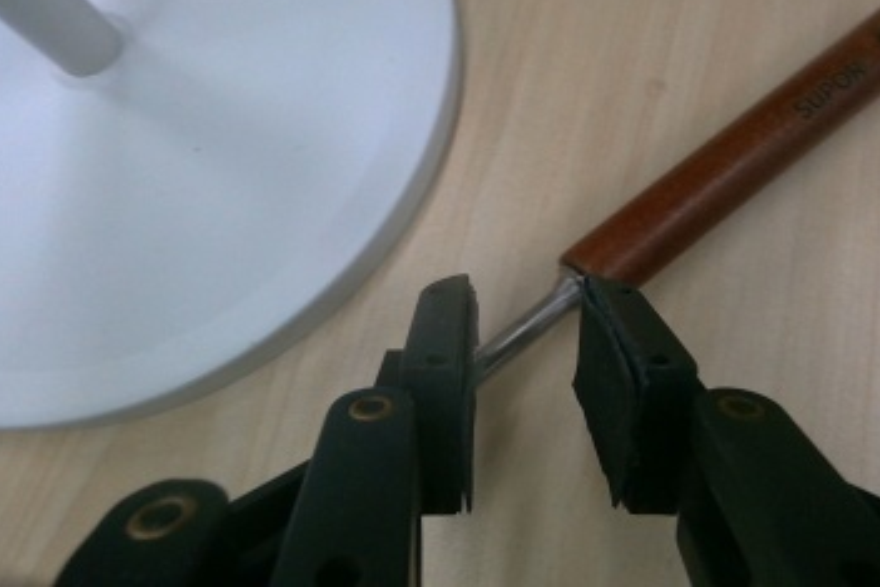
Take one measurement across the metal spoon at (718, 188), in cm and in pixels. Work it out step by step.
Physical span: about 1.6 cm
Endpoints: (692, 154), (734, 208)
Span in the image = sqrt((734 - 692)^2 + (208 - 154)^2) = 68 px
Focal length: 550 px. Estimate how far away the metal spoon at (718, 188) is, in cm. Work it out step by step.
Depth = focal length * physical span / span in the image = 550 * 1.6 / 68 = 12.9 cm
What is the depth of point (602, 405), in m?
0.09
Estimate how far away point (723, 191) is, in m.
0.13
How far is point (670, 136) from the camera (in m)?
0.15
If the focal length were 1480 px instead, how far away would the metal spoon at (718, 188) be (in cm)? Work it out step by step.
Depth = focal length * physical span / span in the image = 1480 * 1.6 / 68 = 34.8 cm
